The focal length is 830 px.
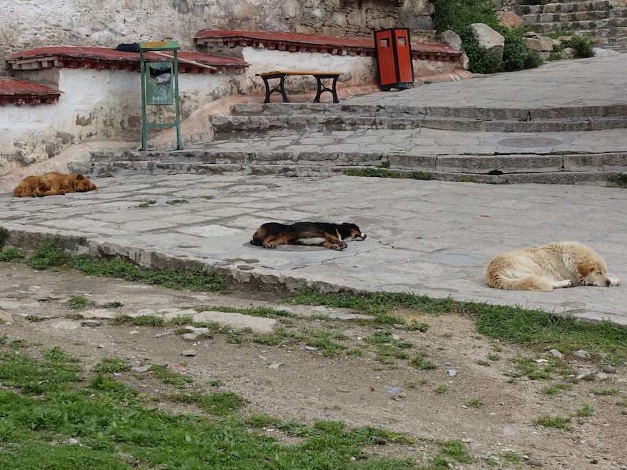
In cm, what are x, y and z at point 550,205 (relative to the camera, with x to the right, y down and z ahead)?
(258, -32, 901)

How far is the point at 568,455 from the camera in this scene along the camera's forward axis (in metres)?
3.50

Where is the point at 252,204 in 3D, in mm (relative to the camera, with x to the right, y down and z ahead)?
(-685, -346, 9279)

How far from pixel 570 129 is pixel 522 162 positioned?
2.02 metres

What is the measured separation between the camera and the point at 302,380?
4.29m

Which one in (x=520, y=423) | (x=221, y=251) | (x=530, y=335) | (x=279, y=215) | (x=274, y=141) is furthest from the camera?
(x=274, y=141)

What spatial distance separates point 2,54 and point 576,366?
10.5 m

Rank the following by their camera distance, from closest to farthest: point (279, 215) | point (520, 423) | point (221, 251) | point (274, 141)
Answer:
1. point (520, 423)
2. point (221, 251)
3. point (279, 215)
4. point (274, 141)

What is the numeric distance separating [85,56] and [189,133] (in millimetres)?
2245

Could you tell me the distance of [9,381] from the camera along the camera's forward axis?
154 inches

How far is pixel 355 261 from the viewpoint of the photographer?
21.4 feet

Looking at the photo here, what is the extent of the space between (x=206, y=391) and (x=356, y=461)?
0.99m

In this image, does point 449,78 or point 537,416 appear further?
point 449,78

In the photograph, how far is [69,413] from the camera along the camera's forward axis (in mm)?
3543

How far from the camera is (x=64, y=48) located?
40.6 ft

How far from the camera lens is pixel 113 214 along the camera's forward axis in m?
8.71

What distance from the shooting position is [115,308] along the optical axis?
5.49 meters

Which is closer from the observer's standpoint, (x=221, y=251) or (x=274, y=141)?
(x=221, y=251)

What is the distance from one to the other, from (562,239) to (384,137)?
230 inches

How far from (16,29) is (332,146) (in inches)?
199

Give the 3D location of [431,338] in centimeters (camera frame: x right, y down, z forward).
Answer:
(70, 61, 490)

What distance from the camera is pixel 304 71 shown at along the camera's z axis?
1580 cm

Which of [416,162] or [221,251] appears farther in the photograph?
[416,162]
